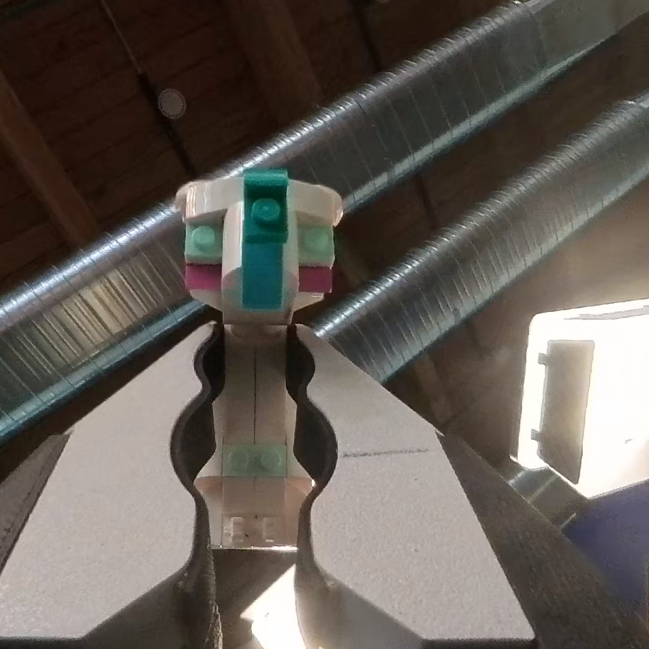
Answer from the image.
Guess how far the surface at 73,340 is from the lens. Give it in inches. 76.4 in from the camera.
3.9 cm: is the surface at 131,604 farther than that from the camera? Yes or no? Yes.
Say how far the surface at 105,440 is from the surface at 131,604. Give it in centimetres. Roughly 3.4 cm in a straight line.
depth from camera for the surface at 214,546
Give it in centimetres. The camera is 13.2 cm from the surface at 214,546.
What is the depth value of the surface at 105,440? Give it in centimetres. Maybe 8.9 cm.
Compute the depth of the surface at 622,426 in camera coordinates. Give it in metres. It's 0.825 m away.
